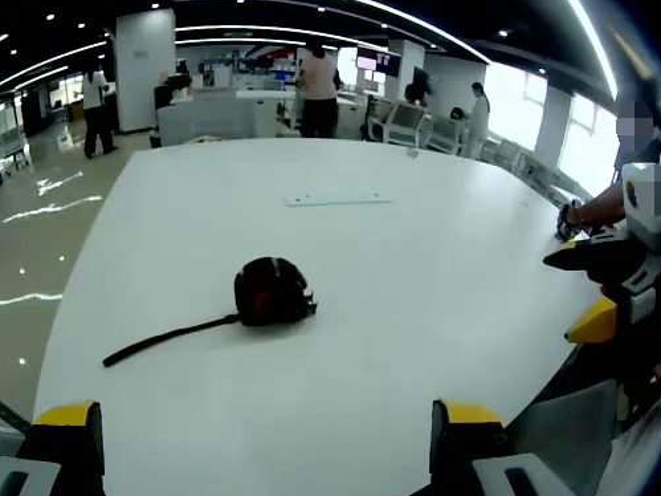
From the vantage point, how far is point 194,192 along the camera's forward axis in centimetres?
60.9

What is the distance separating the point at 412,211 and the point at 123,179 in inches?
32.18

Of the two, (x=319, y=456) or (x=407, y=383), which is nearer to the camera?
(x=319, y=456)

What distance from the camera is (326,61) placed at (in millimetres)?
2575

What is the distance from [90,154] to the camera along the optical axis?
9.712 ft

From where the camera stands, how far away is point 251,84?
472.7 centimetres

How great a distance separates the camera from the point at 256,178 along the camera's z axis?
0.719 metres

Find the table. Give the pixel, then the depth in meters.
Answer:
[309,417], 0.255 meters

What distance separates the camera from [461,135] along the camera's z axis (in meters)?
3.401

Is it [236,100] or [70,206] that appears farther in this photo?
[70,206]

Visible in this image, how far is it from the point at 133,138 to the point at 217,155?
14.992 ft

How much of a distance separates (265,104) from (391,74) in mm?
1934

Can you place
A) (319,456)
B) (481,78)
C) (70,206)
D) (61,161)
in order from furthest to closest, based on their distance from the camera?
(481,78), (61,161), (70,206), (319,456)

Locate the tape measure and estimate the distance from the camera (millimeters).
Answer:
[272,292], 313 millimeters

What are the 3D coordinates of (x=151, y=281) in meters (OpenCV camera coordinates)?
(-0.267, 0.048, 0.359)

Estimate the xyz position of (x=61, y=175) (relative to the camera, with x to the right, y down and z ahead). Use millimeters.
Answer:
(-3612, -1135, 2449)

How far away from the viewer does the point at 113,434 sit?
0.571ft

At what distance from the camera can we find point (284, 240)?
50.2 cm

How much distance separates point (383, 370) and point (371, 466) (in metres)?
0.122
